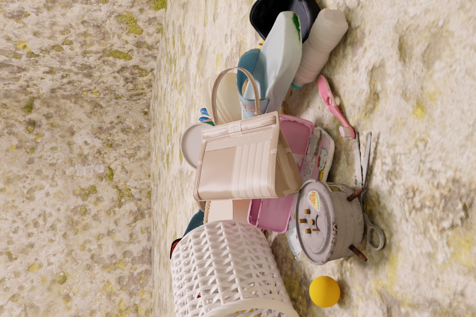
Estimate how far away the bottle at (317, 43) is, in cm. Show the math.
Edges: (338, 9), (297, 88)
Real size ≈ 12.9 cm
Size in the image = √((338 − 297)² + (88 − 9)²) = 89 px
Focal length ≈ 410 px
Depth = focal length × real size / size in the image = 410 × 12.9 / 89 = 59.4 cm
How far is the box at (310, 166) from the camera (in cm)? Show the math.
Edges: (311, 122), (274, 232)
Real size ≈ 17.7 cm
Size in the image = √((311 − 274)² + (232 − 122)²) = 116 px
Depth = focal length × real size / size in the image = 410 × 17.7 / 116 = 62.6 cm
